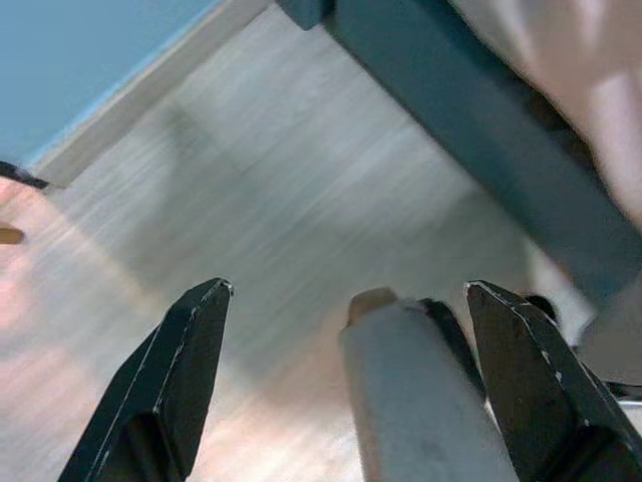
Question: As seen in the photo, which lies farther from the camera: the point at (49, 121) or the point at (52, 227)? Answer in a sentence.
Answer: The point at (52, 227) is deeper.

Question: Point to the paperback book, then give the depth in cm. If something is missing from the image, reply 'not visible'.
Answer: not visible

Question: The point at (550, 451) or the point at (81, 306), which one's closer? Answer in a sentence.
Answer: The point at (550, 451) is in front.

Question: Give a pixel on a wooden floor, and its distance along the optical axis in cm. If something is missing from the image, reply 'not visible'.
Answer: (301, 182), 63.1 centimetres

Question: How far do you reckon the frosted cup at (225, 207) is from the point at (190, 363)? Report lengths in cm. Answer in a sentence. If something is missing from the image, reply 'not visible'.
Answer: not visible

